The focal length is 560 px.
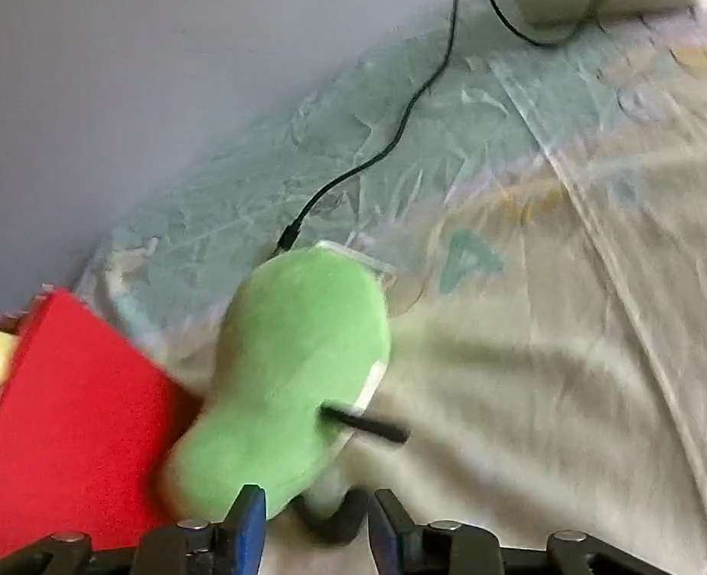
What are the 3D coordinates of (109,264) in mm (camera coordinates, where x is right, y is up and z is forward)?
(-267, 30, 595)

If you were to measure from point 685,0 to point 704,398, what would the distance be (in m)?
0.305

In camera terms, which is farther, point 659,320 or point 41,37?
point 41,37

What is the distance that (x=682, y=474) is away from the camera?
16.0 cm

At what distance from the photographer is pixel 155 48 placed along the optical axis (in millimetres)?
554

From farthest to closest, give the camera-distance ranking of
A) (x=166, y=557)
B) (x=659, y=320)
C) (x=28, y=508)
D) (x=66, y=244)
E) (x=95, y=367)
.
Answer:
(x=66, y=244), (x=95, y=367), (x=659, y=320), (x=28, y=508), (x=166, y=557)

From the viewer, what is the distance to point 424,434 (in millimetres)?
229

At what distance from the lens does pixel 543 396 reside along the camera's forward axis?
0.696ft

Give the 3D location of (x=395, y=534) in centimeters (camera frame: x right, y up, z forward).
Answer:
(0.8, -4.6, 10.0)

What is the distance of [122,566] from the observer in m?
0.079

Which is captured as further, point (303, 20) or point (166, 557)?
point (303, 20)

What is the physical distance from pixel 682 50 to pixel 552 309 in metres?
0.220

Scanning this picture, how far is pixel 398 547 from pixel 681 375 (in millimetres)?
143

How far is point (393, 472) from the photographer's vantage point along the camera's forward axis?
8.81 inches

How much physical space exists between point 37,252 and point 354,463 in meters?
0.695

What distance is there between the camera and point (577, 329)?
0.224m

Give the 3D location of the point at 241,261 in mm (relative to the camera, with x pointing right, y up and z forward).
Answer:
(-84, 20, 427)

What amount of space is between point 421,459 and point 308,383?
0.054 meters

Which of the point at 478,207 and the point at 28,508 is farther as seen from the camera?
the point at 478,207

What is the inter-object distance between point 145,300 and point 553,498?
1.307ft

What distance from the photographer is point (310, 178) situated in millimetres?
457

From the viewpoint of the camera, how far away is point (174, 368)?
0.379 meters

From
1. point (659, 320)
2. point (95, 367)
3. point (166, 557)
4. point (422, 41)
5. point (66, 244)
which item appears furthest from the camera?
point (66, 244)
